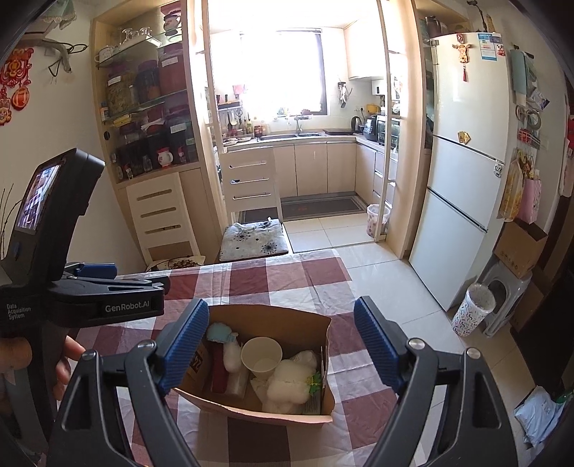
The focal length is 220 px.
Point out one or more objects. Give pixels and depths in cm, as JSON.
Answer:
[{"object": "white paper cup", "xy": [261, 356], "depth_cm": 34.5}, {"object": "white plush toy", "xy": [287, 389], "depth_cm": 26.1}]

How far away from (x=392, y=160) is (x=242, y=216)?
57.49 inches

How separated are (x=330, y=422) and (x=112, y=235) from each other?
1.419m

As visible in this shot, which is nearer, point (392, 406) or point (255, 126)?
point (392, 406)

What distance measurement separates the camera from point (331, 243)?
1926 millimetres

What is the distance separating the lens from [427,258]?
1.311m

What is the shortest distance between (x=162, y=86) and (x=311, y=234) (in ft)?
5.667

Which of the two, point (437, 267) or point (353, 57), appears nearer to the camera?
point (437, 267)

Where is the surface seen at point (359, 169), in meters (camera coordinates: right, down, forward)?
(0.920, -0.835, 2.411)

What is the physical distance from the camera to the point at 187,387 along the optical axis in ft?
0.889

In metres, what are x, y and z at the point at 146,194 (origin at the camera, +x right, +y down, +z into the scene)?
(-0.763, -0.256, 1.057)

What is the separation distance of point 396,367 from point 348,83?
10.669ft

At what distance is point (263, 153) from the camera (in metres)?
1.290

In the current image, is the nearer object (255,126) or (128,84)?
(128,84)

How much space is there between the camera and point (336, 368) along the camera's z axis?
36.9 cm

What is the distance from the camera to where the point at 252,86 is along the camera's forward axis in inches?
92.75

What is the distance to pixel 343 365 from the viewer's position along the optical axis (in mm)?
372

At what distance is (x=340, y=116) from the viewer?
102.38 inches
